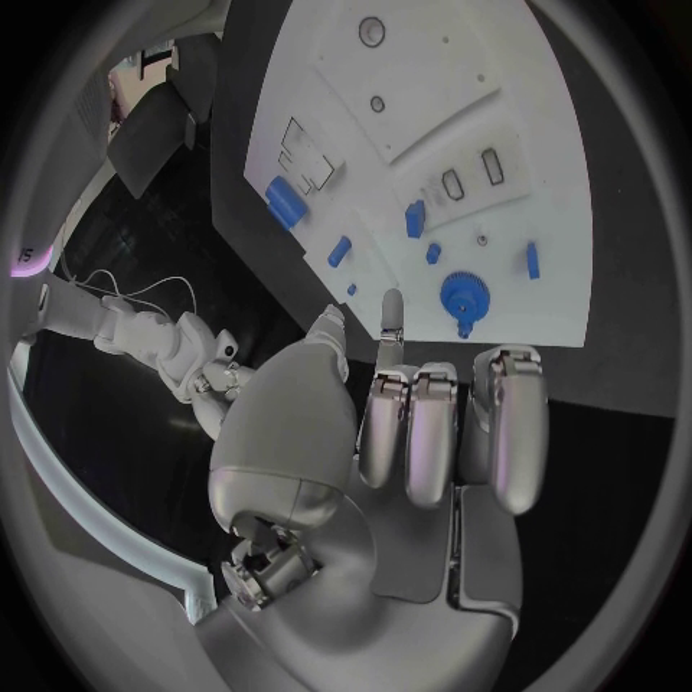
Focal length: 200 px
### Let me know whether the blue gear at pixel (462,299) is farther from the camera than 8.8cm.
Yes.

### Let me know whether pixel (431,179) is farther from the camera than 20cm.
No.

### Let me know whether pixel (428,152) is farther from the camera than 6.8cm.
Yes.

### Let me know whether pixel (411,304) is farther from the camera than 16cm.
Yes.

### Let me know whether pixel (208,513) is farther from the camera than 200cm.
No.

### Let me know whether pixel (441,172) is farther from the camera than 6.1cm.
Yes.

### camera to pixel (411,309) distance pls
Pixel (411,309) is at a depth of 28.3cm.

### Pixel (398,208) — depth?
The depth of pixel (398,208) is 18.1cm.

